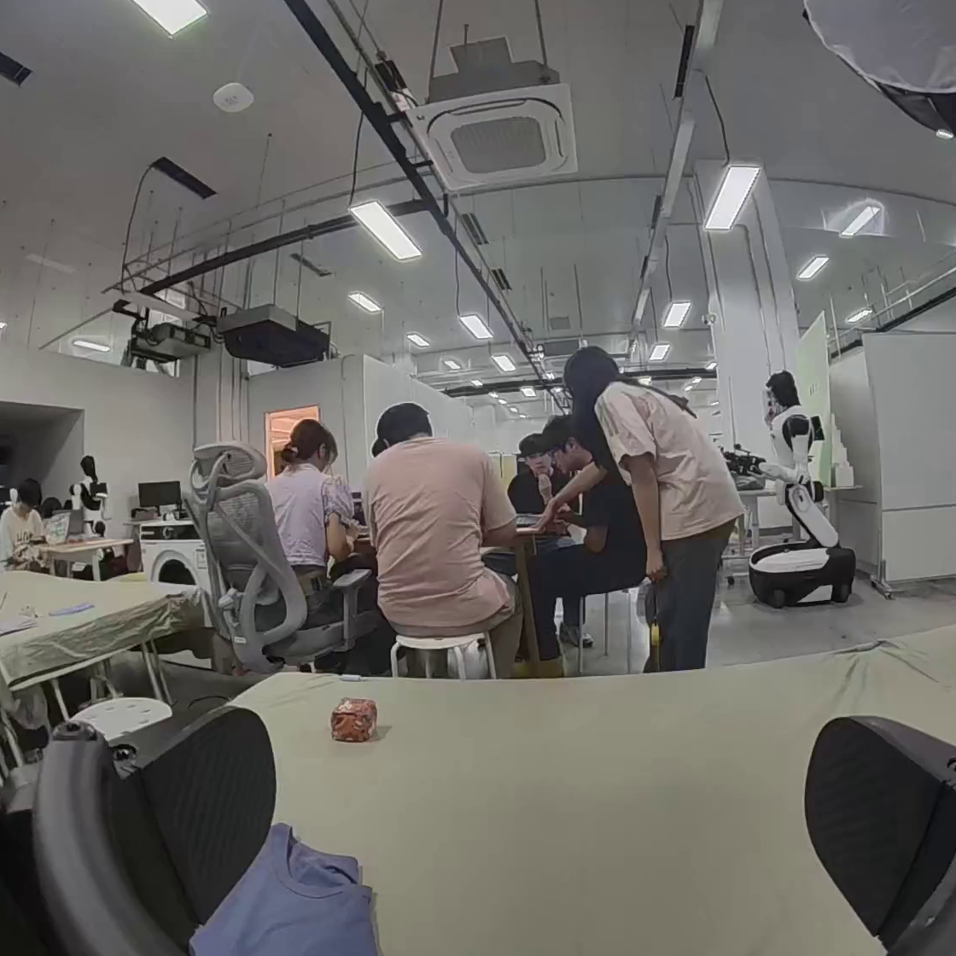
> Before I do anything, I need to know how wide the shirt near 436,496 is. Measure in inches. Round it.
From the image, the width of the shirt near 436,496 is estimated at 17 inches.
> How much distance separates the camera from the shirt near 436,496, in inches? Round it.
The shirt near 436,496 appears at a camera distance of 59 inches.
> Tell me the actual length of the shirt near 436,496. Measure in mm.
The longest side of the shirt near 436,496 is approximately 622 millimetres.
